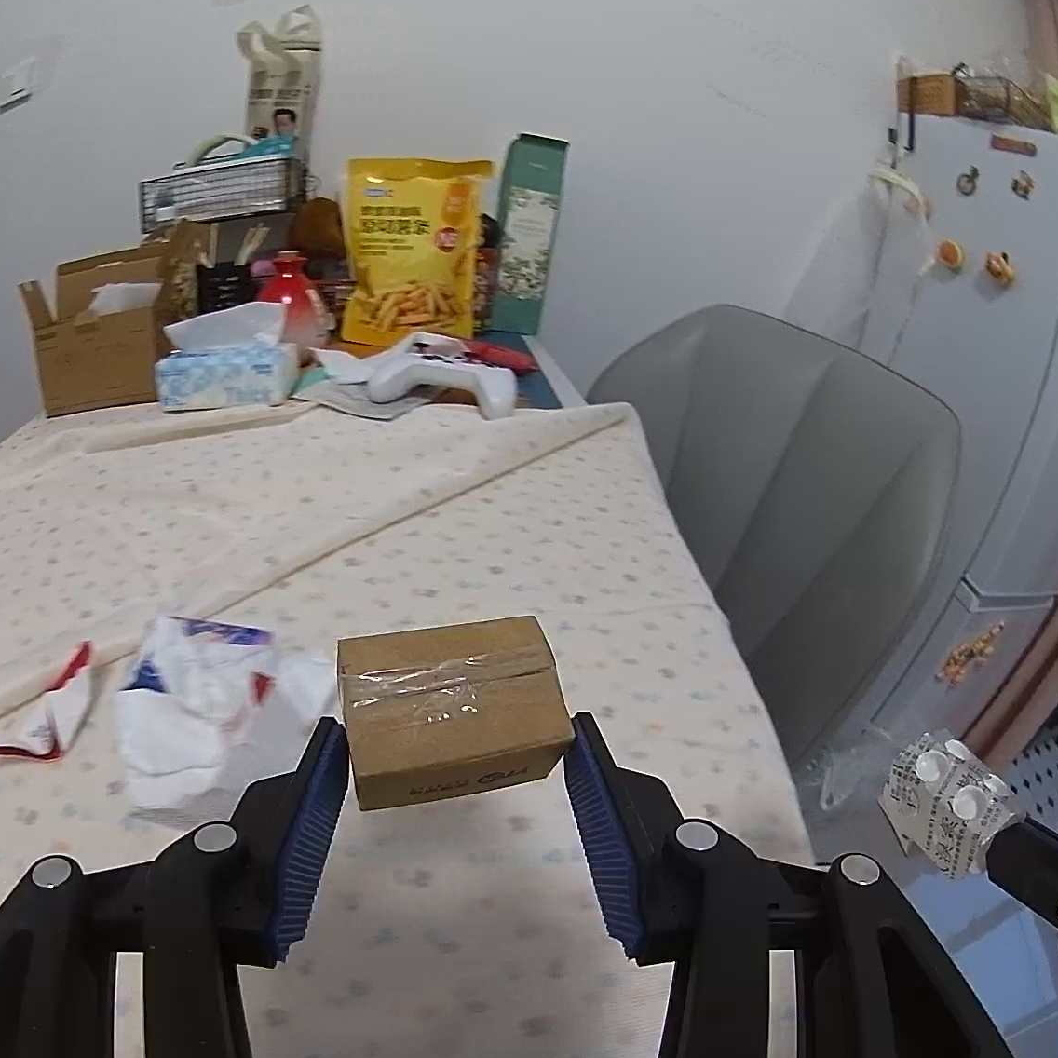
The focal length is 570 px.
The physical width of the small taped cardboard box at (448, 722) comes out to 44 millimetres.
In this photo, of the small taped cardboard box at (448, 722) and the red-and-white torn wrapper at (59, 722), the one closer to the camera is the small taped cardboard box.
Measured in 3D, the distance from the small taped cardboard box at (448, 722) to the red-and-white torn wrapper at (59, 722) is 228 millimetres.
